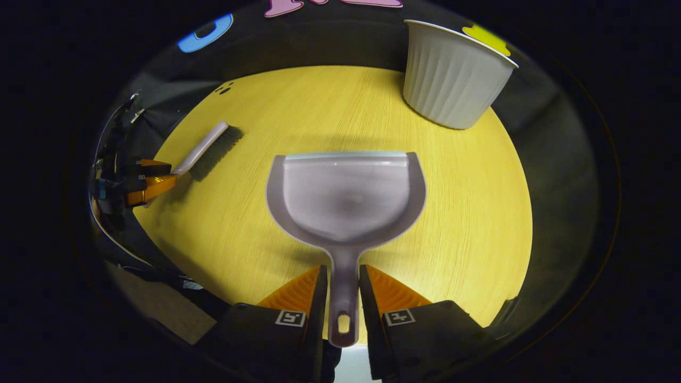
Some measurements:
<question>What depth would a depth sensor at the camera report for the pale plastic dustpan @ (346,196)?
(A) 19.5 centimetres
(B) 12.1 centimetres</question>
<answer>(A) 19.5 centimetres</answer>
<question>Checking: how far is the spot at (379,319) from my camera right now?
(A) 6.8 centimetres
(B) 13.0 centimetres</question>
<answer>(A) 6.8 centimetres</answer>
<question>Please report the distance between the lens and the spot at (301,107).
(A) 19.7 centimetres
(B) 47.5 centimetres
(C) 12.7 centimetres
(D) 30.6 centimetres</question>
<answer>(D) 30.6 centimetres</answer>
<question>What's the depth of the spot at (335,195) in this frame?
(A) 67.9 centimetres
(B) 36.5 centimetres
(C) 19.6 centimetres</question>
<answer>(C) 19.6 centimetres</answer>
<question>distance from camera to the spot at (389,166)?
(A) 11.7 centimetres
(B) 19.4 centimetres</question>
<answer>(B) 19.4 centimetres</answer>
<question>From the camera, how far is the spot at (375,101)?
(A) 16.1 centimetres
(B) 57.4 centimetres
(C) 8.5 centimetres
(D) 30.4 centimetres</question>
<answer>(D) 30.4 centimetres</answer>
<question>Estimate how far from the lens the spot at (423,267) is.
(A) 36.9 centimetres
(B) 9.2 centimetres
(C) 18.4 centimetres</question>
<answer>(C) 18.4 centimetres</answer>
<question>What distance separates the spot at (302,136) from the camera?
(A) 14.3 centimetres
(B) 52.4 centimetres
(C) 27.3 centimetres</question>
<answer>(C) 27.3 centimetres</answer>
